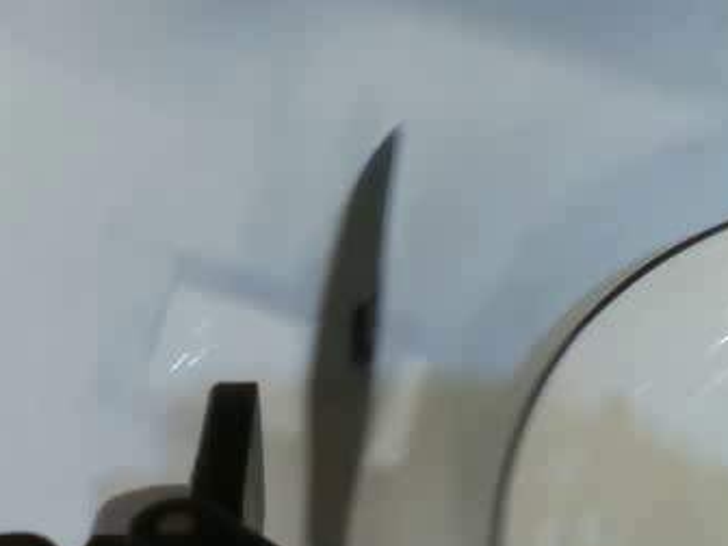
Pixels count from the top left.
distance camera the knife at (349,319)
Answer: 36.2 cm from the camera.
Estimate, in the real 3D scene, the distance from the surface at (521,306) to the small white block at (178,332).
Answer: About 9.6 cm.
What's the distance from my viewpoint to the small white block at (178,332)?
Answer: Close to 37.0 cm.
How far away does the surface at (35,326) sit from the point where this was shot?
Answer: Its depth is about 37.7 cm.
